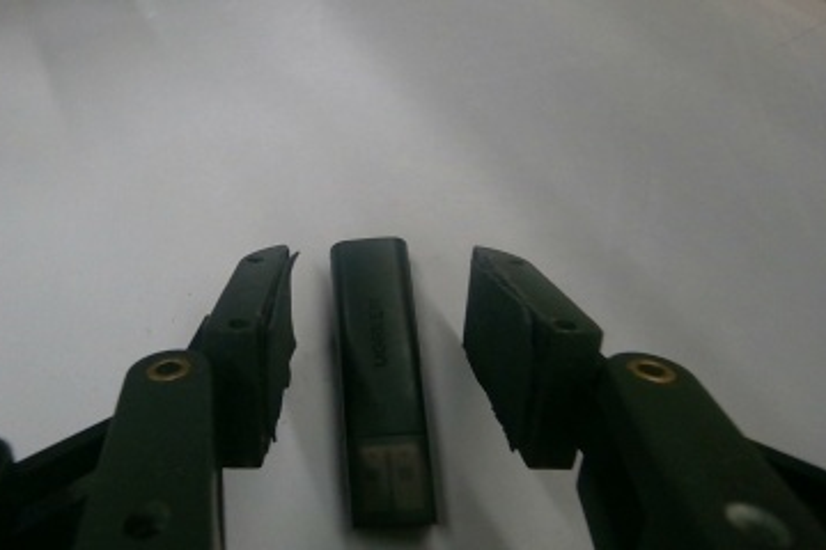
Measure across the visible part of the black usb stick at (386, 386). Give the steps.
Real size ≈ 1.7 cm
Endpoints: (338, 392), (421, 383)
Size in the image = √((421 - 338)² + (392 - 383)²) = 83 px
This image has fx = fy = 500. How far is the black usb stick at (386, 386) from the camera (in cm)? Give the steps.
Depth = focal length · real size / size in the image = 500 · 1.7 / 83 = 10.2 cm
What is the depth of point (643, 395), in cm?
6.2
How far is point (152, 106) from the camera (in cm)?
16.3
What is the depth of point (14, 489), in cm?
5.7
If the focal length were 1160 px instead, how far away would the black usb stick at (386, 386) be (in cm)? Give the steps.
Depth = focal length · real size / size in the image = 1160 · 1.7 / 83 = 23.8 cm
